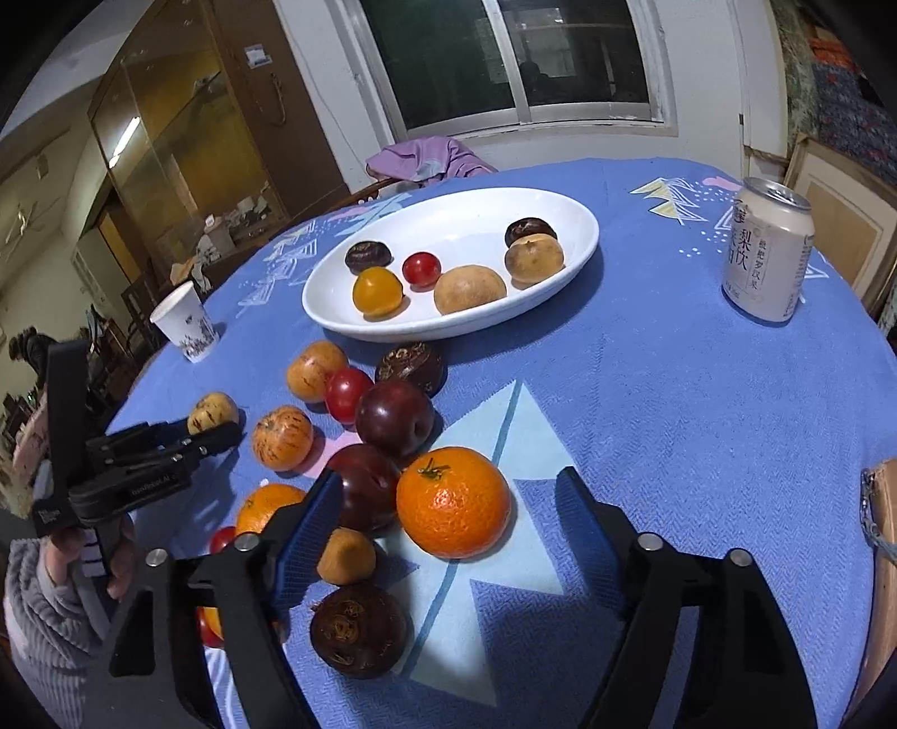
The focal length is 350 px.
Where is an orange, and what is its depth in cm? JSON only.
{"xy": [453, 499], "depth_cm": 11.7}
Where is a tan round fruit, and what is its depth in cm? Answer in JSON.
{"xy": [309, 373], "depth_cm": 19.8}
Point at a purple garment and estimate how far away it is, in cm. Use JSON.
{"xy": [428, 160], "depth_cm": 93.1}
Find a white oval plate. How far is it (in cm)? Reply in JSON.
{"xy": [462, 226], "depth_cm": 34.9}
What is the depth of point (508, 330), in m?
0.224
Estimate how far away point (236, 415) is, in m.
0.229
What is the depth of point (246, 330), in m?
0.354
